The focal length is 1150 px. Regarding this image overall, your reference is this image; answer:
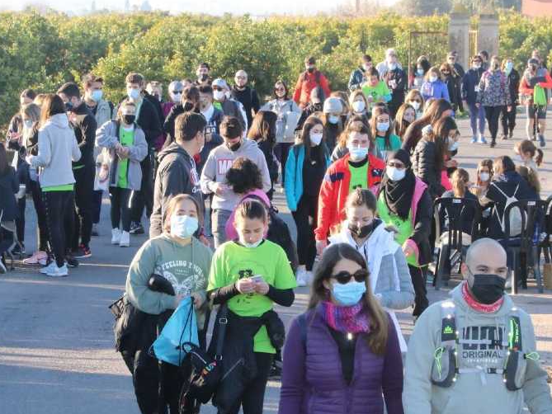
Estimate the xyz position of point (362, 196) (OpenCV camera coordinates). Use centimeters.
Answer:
(51, -6, 680)

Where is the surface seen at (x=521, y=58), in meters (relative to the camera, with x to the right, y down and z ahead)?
(10.12, -6.09, 47.31)

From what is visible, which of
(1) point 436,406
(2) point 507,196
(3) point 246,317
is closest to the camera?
(1) point 436,406

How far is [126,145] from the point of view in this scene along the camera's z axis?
45.7ft

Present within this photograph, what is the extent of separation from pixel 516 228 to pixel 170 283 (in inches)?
252

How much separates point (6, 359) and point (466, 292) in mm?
5570

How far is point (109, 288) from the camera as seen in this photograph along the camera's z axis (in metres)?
12.1

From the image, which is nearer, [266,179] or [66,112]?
[266,179]

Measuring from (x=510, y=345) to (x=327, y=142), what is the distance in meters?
8.51

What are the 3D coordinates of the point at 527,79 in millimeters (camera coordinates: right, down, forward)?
(5584, -2829, 25510)

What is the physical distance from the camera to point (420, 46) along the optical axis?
39649 mm

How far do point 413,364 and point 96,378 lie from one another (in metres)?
4.63

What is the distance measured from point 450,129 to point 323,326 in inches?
276

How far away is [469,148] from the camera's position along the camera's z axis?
79.1ft

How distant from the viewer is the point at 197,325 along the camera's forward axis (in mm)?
6466

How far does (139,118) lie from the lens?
14.5 m

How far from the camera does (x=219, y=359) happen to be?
20.6ft

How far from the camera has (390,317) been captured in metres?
5.24

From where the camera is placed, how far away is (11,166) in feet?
43.4

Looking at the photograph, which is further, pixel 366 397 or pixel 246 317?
pixel 246 317

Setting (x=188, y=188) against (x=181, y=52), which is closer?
(x=188, y=188)

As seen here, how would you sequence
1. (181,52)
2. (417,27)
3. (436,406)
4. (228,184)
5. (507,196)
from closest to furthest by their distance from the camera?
1. (436,406)
2. (228,184)
3. (507,196)
4. (181,52)
5. (417,27)

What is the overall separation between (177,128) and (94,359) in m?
2.15
